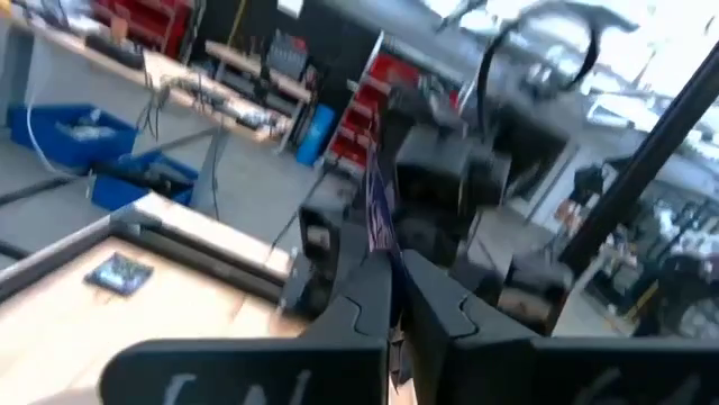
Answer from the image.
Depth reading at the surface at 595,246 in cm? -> 60
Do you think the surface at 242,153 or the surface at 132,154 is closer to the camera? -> surface at 132,154
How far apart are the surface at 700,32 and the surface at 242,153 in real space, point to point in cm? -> 425
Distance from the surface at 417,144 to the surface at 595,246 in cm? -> 52
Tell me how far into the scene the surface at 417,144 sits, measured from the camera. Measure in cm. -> 22
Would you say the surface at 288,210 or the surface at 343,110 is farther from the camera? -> surface at 343,110
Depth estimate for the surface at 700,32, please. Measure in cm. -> 307
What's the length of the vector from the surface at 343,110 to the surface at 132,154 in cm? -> 230
